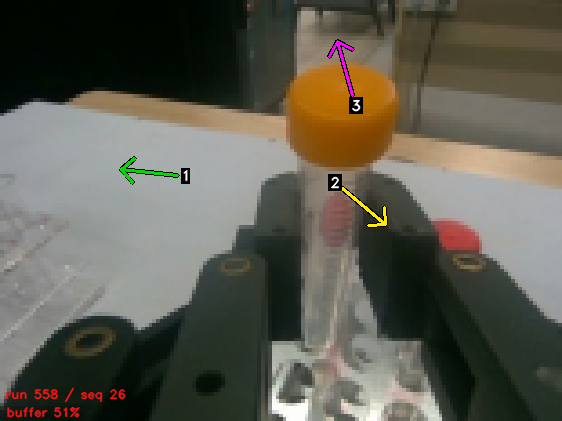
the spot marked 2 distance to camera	7.9 cm
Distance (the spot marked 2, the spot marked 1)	41.4 cm
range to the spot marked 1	44.0 cm
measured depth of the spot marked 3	315.4 cm
